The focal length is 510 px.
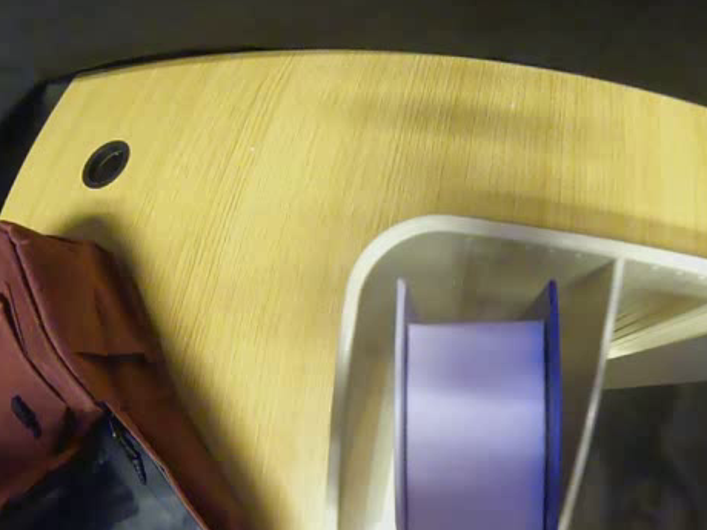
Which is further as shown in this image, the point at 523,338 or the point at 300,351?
the point at 300,351

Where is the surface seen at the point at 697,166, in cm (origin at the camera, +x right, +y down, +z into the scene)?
(27.4, -10.5, 33.1)

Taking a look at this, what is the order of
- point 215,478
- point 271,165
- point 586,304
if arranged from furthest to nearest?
point 271,165, point 215,478, point 586,304

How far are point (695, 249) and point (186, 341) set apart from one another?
0.39 meters

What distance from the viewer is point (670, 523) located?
0.12 meters

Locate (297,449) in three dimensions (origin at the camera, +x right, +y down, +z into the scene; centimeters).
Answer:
(-4.2, 13.7, 31.0)

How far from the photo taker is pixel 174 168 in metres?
0.40

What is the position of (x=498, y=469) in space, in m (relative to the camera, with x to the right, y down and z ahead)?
(0.032, 0.052, 0.100)

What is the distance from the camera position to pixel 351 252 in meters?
0.35

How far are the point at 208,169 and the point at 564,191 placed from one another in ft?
0.93

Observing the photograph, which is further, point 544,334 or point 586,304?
point 586,304

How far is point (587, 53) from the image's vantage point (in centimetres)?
32.1

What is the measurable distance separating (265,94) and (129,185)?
146 millimetres

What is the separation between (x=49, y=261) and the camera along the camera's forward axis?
0.28m

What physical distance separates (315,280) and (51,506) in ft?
0.92

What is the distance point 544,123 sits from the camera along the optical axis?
363 mm

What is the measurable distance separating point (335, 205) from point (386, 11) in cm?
16.9

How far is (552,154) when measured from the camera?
0.35 metres

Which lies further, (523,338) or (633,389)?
(633,389)

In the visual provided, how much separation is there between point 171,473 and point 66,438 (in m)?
0.09

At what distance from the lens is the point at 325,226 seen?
36.0cm

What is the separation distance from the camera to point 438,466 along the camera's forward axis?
0.10 m

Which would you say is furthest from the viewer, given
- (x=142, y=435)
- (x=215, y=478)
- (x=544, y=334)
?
(x=215, y=478)
